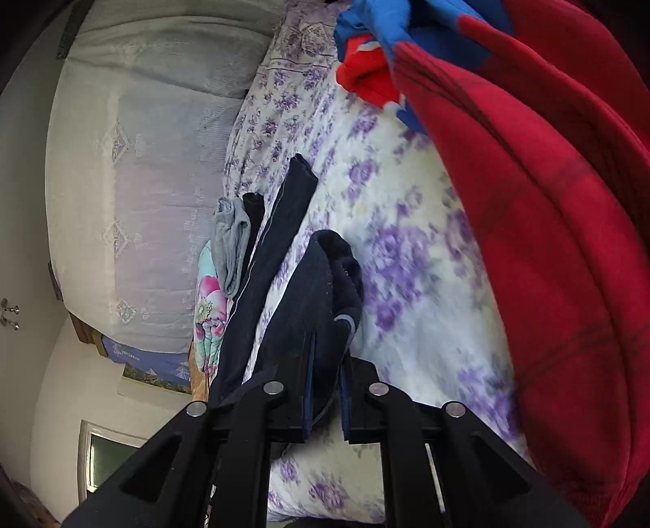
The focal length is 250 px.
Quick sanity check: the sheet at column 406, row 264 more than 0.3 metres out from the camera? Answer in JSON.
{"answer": false}
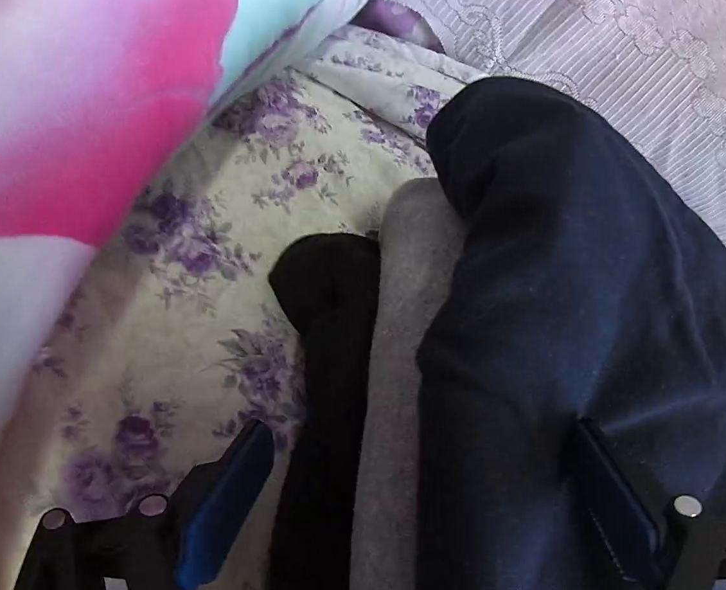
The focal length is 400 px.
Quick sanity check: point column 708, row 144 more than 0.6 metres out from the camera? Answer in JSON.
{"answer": false}
